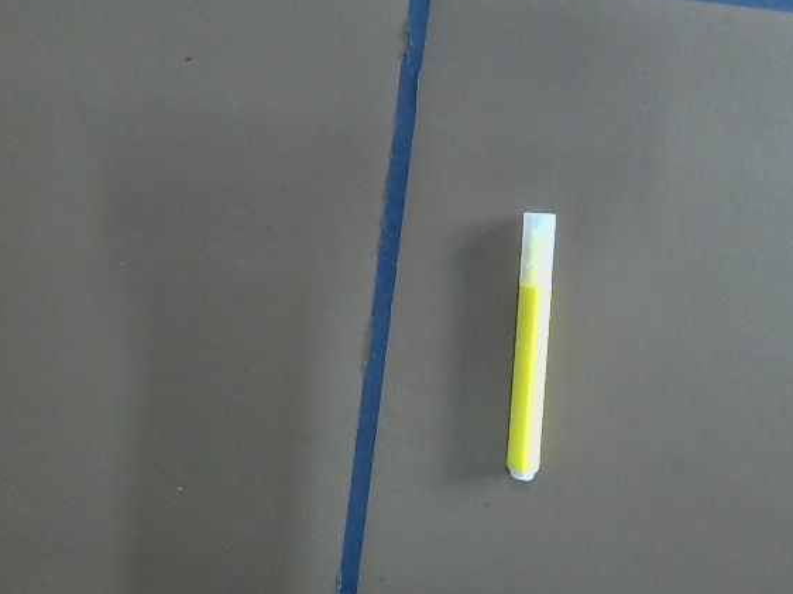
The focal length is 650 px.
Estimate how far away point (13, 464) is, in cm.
33.8
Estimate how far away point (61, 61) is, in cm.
32.0
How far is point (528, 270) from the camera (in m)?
0.318
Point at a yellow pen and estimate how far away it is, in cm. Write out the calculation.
Position in the image: (531, 357)
Edges: (522, 480), (539, 213)
Size in pixels = √((539 - 522)² + (480 - 213)²) = 268 px
Actual size ≈ 13.3 cm
Distance = focal length × actual size / size in pixels = 650 × 13.3 / 268 = 32.3 cm
